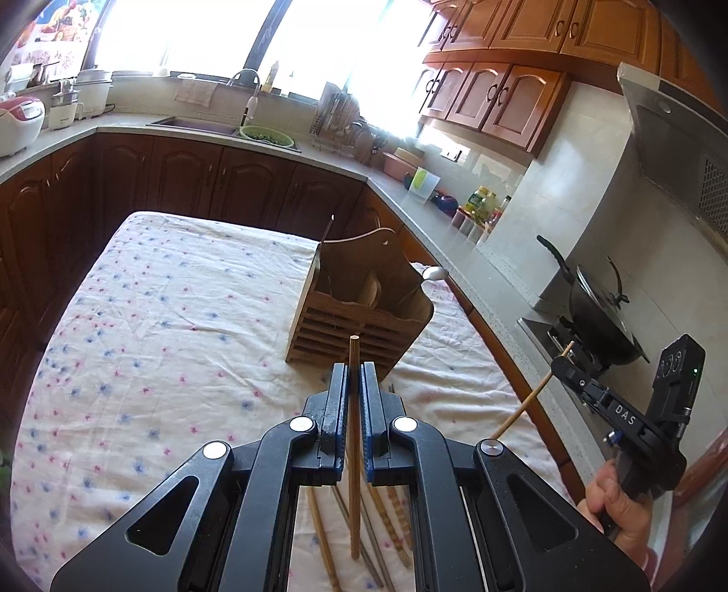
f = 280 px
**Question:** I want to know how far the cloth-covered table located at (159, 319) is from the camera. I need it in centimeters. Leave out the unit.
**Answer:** 30.3

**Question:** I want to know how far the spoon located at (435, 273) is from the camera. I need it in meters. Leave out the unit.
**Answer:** 0.343

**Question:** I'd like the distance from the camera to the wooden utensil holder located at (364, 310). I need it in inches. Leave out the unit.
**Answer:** 11.9

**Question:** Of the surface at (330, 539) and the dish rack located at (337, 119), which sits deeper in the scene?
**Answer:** dish rack located at (337, 119)

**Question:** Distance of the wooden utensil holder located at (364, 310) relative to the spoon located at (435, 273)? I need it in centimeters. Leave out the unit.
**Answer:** 10.9

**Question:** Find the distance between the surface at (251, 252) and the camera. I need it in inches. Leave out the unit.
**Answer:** 19.5

